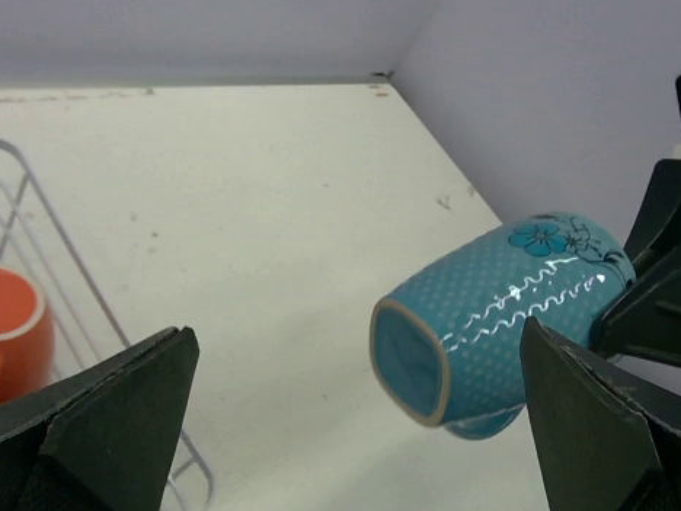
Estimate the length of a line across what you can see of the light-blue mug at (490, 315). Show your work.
Real size ≈ 11.7 cm
Edge pixels: (400, 406), (587, 219)
Size in the image = √((587 - 400)² + (406 - 219)²) = 264 px
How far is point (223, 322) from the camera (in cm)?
54.4
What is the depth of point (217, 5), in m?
0.690
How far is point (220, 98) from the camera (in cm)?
73.5
